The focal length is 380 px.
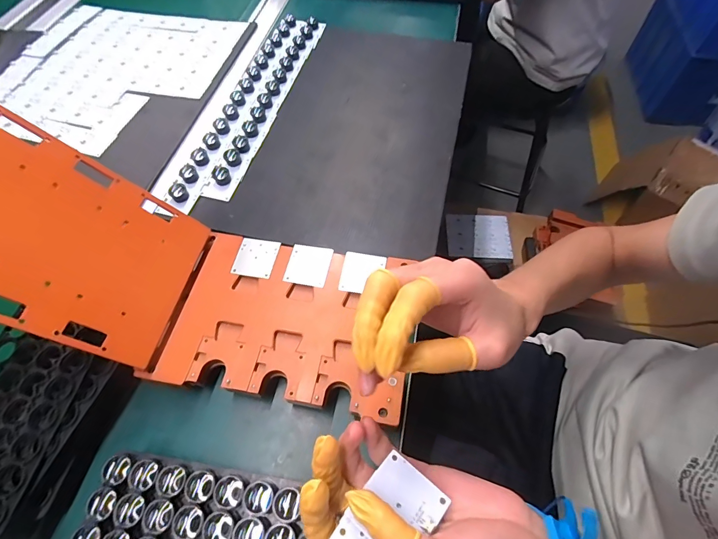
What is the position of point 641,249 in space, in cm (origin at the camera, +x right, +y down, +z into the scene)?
(27.5, -2.0, 36.7)

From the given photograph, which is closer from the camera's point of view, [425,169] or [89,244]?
[89,244]

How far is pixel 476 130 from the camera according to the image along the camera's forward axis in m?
1.446

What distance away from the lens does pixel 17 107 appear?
577 millimetres

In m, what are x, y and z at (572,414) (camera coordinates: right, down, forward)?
(0.263, 0.178, 0.464)

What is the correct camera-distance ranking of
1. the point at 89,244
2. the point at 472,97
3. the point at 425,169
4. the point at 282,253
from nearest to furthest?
the point at 89,244 → the point at 282,253 → the point at 425,169 → the point at 472,97

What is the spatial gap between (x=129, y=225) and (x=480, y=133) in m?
1.377

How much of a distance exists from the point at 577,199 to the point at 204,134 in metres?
1.415

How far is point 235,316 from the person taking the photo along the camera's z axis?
0.381 m

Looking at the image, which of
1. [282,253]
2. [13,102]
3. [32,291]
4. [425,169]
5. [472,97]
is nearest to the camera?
[32,291]

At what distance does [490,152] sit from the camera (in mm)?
1513

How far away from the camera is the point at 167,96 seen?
1.994ft

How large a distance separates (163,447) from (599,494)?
44.0 centimetres

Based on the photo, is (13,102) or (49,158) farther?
(13,102)

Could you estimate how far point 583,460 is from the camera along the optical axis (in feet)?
1.385

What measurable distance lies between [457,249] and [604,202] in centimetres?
70.6

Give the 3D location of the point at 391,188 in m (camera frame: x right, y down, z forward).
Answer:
(0.043, -0.106, 0.495)

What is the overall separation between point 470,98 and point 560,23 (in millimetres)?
256

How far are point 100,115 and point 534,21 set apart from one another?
0.874 metres

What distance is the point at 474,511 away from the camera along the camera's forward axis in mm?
231

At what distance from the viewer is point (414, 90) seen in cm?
58.9

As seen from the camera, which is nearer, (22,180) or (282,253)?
(22,180)

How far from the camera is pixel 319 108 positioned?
1.917ft
